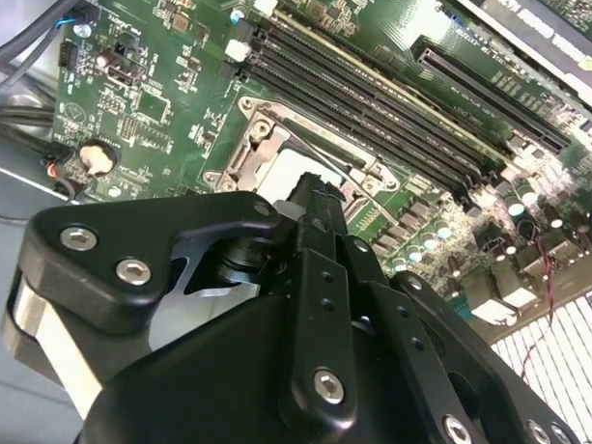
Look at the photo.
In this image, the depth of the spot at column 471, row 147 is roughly 203 millimetres.
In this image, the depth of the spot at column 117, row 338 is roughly 68 millimetres.
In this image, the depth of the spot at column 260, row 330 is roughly 76 millimetres.
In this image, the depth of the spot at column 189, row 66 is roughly 191 millimetres.
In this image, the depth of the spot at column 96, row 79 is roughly 202 millimetres.
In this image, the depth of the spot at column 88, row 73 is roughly 200 millimetres.
